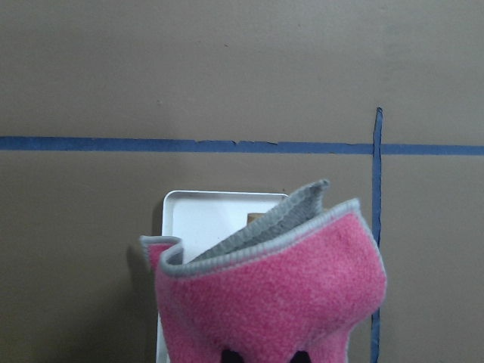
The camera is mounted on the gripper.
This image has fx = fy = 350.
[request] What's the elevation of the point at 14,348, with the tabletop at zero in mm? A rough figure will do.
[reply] 0
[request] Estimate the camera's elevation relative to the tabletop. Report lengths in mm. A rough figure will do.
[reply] 279
